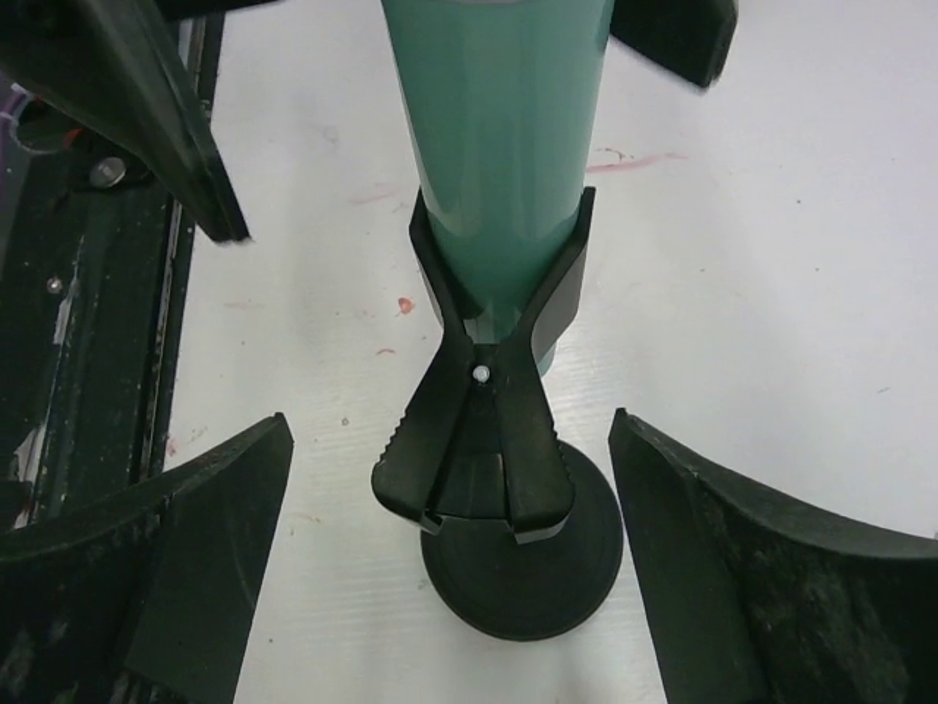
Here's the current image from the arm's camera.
Where is the black spring clip at <484, 368> left-right relative to the gripper fingers, and how far? Report lengths in inches.
0.3 inches to the right
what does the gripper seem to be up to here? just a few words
reaching for a black clip
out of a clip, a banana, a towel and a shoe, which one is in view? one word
clip
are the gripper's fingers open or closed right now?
the gripper's fingers are open.
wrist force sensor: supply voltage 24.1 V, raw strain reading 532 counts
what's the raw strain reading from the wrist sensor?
the raw strain reading is 532 counts.
